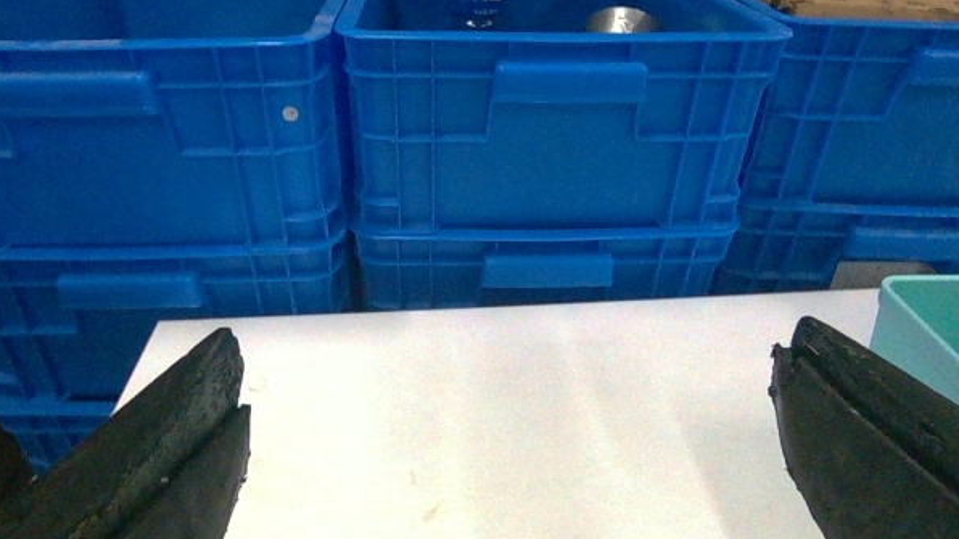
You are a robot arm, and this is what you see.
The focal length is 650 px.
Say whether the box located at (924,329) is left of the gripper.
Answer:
No
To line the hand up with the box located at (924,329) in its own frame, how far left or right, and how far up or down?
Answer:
0.235 m to the right, 0.153 m down
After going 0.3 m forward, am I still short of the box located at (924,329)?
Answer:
No
